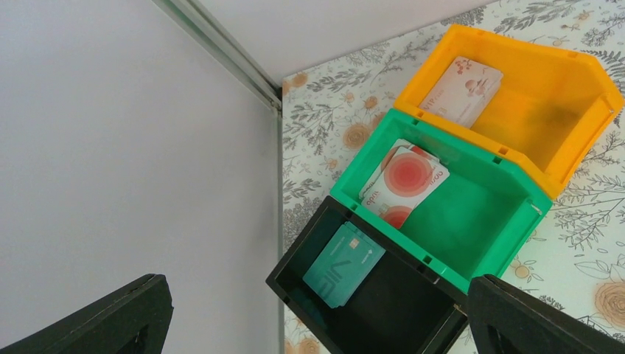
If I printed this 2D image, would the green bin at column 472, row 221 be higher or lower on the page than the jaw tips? higher
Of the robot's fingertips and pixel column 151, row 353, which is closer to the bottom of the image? pixel column 151, row 353
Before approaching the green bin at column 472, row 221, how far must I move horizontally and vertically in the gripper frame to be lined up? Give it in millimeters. right: 172 mm, then down: 125 mm
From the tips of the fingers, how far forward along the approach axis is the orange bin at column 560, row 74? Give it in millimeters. 260 mm
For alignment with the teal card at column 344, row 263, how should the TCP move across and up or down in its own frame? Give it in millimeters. right: 32 mm, then down: 183 mm
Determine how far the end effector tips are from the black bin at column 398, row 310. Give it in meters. 0.302 m
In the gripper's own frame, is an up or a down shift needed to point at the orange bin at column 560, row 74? up
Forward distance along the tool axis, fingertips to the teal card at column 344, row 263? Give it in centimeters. 22.9 cm
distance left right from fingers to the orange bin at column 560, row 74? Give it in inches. right: 9.5 in
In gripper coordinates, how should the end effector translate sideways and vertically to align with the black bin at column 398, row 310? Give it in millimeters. right: 91 mm, then down: 216 mm
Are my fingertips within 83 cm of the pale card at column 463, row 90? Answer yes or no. yes
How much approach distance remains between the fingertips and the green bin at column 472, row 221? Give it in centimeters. 23.1 cm
